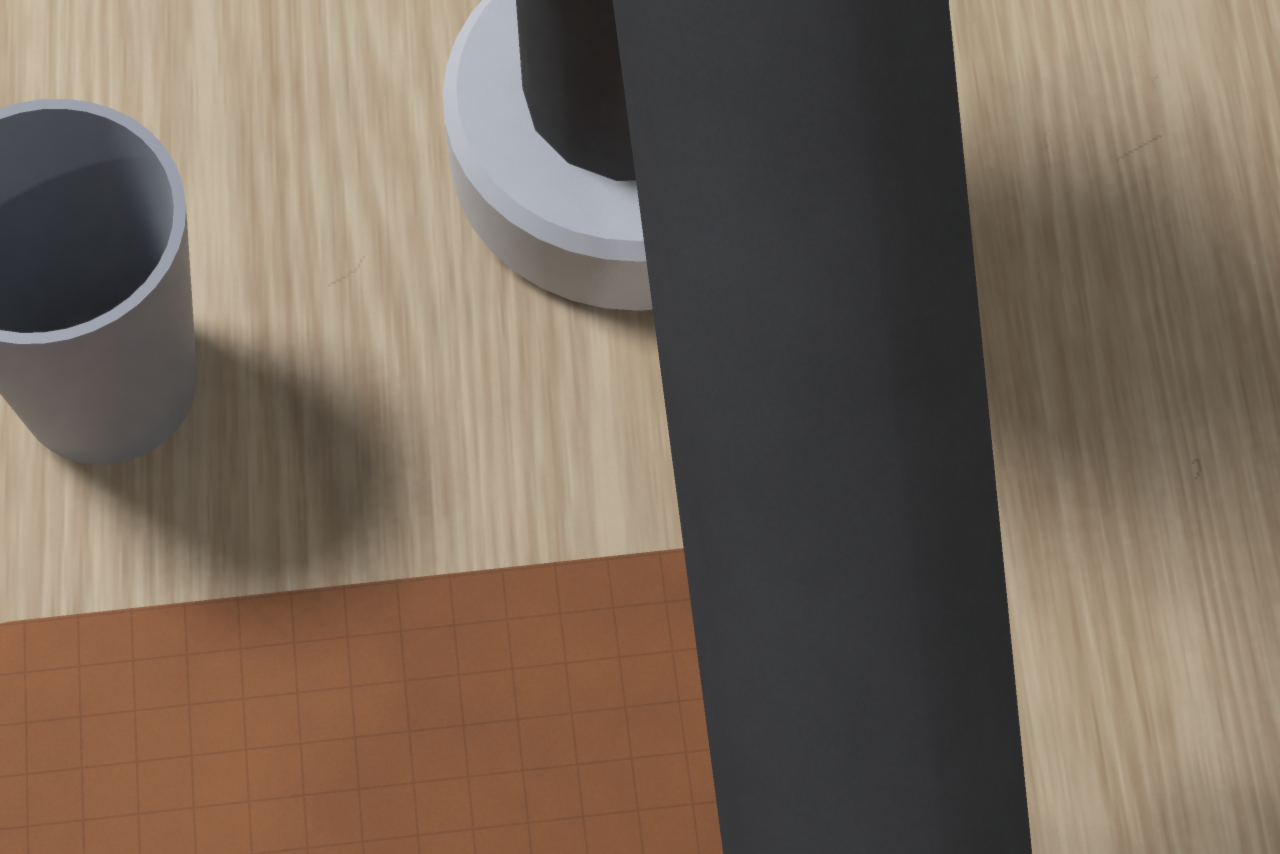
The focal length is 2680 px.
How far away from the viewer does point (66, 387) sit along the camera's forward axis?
668 mm

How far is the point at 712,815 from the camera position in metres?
0.679

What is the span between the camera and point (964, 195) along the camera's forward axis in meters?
0.501

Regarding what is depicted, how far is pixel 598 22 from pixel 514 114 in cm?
7.8

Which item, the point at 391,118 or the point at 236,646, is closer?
the point at 236,646

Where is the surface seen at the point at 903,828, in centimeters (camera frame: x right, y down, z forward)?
(5.0, 7.7, 51.2)

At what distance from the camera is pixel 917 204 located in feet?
1.602

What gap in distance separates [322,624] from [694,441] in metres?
0.222

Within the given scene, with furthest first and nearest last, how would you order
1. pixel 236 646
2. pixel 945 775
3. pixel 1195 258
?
pixel 1195 258 > pixel 236 646 > pixel 945 775

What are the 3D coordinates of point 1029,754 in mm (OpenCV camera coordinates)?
(100, 84, 686)

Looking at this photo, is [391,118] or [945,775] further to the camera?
[391,118]

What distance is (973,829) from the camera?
518mm

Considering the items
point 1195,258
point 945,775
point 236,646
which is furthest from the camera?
point 1195,258

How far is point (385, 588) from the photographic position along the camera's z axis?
2.319 feet

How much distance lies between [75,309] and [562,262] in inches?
5.34

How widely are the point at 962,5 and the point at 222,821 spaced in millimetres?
321

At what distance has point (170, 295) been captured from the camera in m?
0.661

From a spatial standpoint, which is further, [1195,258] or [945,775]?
[1195,258]

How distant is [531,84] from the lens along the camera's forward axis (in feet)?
2.332

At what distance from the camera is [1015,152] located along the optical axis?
76.7 cm

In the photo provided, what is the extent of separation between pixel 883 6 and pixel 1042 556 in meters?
0.265

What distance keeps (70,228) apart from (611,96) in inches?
5.86

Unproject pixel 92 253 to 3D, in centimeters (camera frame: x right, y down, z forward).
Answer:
(-14.7, -4.7, 71.9)
